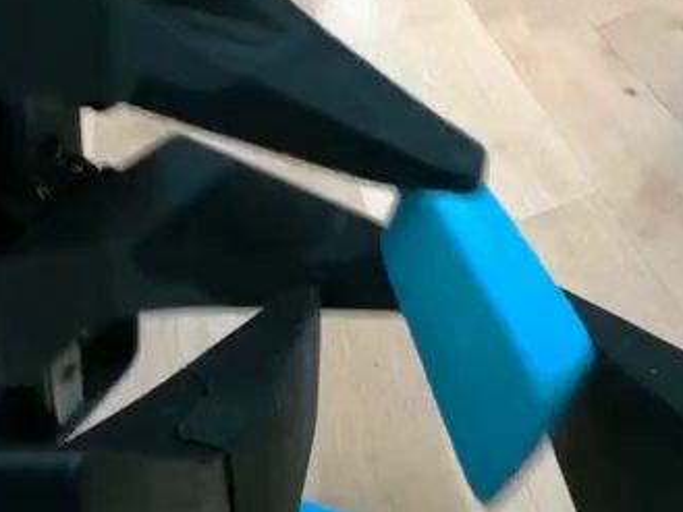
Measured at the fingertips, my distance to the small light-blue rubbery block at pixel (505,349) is 3.7 cm.
